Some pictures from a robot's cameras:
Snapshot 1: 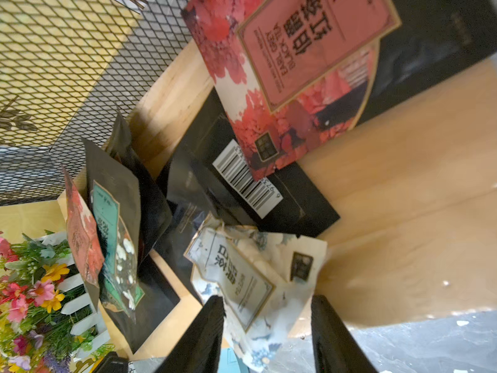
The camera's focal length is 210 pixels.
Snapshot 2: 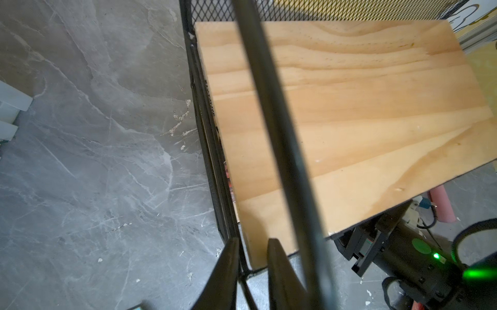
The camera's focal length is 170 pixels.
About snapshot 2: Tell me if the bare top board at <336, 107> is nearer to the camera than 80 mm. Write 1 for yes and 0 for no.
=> 0
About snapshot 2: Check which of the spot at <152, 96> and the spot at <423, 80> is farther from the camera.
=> Farther: the spot at <152, 96>
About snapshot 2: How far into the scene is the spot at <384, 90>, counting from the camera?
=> I'd say 142 mm.
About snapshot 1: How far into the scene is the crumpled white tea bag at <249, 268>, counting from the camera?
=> The crumpled white tea bag at <249, 268> sits about 88 mm away.
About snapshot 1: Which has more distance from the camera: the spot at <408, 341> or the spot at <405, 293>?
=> The spot at <408, 341> is further away.
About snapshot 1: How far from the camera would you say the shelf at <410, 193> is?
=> Roughly 73 mm from the viewpoint.
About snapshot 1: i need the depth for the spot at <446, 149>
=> Estimated at 66 mm.
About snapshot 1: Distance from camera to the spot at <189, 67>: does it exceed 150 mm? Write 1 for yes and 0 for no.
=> 0
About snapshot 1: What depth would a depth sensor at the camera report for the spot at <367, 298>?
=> Estimated at 86 mm.
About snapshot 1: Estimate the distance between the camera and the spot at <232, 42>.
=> 93 mm from the camera.
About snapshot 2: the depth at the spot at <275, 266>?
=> Looks like 73 mm.
